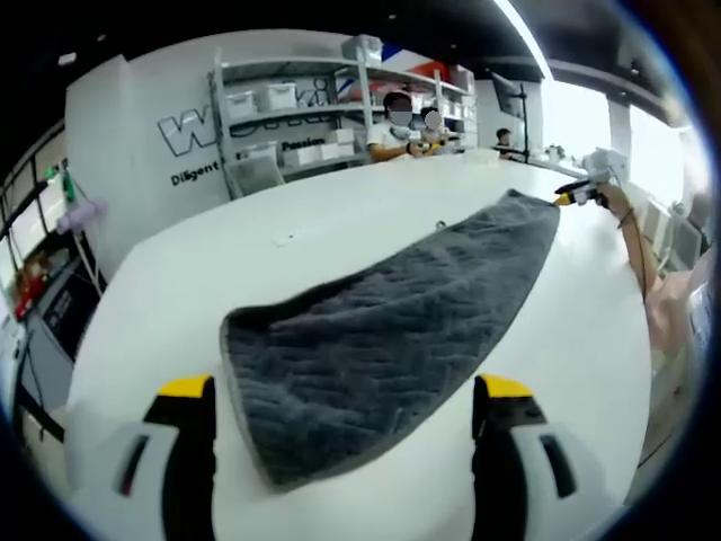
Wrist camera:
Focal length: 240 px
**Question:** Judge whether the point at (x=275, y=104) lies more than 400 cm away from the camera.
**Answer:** No.

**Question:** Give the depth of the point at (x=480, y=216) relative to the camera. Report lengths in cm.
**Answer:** About 37.1 cm.

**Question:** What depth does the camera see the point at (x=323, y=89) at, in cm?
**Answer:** About 230.5 cm.

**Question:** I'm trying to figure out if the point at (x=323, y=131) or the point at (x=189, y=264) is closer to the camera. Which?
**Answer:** The point at (x=189, y=264).

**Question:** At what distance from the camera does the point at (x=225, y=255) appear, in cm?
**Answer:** About 39.1 cm.

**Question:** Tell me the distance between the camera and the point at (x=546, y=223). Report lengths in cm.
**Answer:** About 33.8 cm.

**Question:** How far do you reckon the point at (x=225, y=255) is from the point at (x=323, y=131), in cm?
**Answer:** About 275.7 cm.

